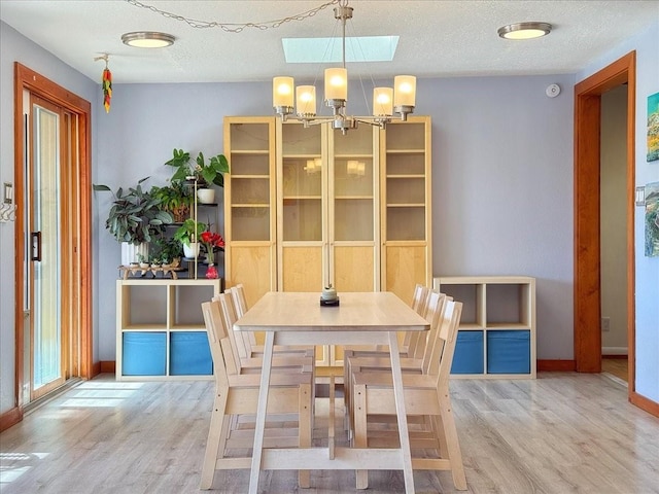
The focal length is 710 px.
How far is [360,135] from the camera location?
5.71 metres

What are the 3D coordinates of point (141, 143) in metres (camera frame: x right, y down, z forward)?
(-1.59, -0.88, 5.98)

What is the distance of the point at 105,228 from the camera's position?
593 centimetres

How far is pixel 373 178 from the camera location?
224 inches

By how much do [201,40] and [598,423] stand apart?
11.5ft

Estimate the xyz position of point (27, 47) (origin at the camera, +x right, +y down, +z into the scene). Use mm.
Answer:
(-1950, -1286, 4559)

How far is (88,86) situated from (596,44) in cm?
391

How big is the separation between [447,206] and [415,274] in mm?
695

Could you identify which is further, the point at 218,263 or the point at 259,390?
the point at 218,263

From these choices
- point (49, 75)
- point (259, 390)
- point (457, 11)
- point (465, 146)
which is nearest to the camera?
point (259, 390)

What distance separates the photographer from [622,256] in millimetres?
6664

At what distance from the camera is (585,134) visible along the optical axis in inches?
230

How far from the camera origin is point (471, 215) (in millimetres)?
5965

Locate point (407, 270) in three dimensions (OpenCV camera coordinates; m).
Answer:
(0.62, 0.19, 5.67)

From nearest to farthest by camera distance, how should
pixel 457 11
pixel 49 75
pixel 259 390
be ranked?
pixel 259 390 → pixel 457 11 → pixel 49 75

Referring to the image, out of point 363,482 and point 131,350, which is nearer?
point 363,482

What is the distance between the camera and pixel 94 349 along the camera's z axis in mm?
5871

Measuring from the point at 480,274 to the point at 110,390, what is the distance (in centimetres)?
310

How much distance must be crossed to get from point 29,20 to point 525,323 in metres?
4.20

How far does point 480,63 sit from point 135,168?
2957 millimetres

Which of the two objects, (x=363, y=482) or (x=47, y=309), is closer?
(x=363, y=482)

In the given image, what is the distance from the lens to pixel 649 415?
4434 mm

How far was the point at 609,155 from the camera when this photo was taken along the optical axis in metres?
6.57
